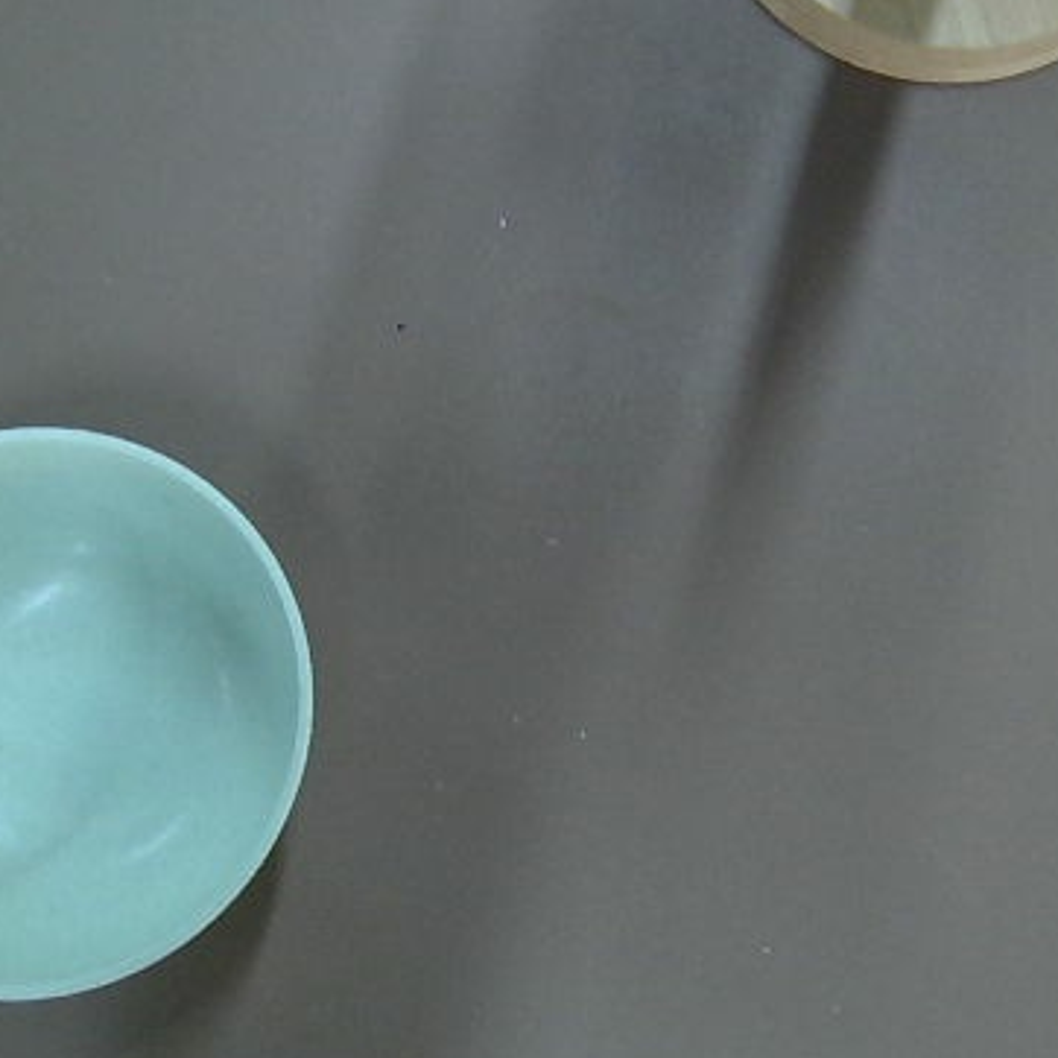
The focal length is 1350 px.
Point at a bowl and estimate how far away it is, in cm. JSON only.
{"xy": [30, 676], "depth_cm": 37.7}
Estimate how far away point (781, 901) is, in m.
0.378
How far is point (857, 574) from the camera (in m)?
0.395
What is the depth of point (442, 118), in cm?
41.7
